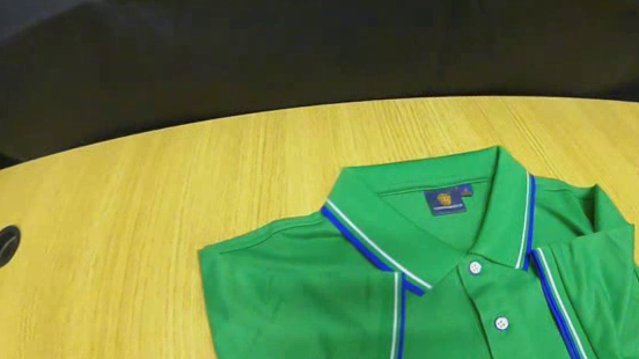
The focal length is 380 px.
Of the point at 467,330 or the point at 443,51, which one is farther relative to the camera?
the point at 443,51

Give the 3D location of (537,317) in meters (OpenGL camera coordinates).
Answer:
(0.139, -0.100, -0.193)

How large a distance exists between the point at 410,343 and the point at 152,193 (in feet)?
0.860

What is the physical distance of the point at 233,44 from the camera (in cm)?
33.1

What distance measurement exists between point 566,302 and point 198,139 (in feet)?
1.209

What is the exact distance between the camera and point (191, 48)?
12.87 inches

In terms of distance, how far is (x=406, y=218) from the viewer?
0.877 feet

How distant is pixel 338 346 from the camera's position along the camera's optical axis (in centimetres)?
20.0

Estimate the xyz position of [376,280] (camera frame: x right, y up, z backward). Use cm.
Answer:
(3.7, -7.5, -23.2)

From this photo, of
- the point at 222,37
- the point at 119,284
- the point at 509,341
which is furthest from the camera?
the point at 222,37

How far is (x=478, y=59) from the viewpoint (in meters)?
0.354

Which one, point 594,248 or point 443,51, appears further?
point 443,51

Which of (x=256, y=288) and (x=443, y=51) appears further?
(x=443, y=51)

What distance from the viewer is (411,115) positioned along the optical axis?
14.85 inches

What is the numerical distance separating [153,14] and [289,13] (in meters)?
0.130

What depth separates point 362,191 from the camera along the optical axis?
0.926ft

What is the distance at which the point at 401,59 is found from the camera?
1.164ft

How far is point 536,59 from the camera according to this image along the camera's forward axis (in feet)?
1.143

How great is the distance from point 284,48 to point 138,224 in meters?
0.223

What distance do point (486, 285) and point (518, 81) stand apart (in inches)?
11.45

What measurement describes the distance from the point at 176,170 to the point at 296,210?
0.444ft

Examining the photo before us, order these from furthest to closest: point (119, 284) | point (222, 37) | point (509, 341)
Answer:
1. point (222, 37)
2. point (119, 284)
3. point (509, 341)

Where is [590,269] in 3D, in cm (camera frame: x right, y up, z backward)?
(18.9, -6.7, -20.1)
